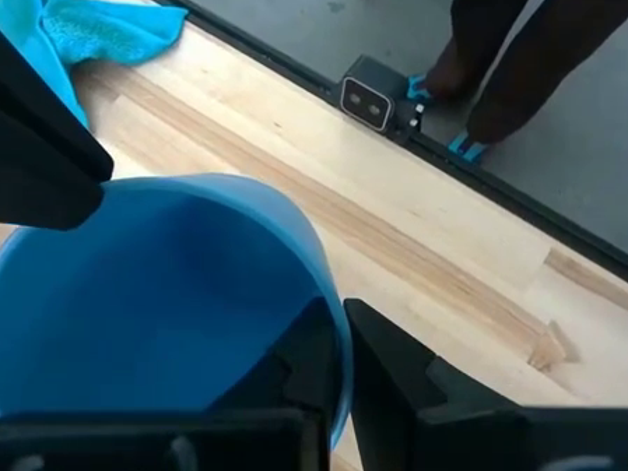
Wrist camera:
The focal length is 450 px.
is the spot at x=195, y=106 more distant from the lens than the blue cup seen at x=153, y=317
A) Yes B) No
A
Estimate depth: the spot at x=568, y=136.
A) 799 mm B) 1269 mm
B
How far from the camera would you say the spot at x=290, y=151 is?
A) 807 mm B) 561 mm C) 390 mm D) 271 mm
C
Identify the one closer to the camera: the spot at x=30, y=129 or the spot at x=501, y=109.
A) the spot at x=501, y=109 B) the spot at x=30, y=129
B
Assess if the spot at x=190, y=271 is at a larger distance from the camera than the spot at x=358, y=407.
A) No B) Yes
B
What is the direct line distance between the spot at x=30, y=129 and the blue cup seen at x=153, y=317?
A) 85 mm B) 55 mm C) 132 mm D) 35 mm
A
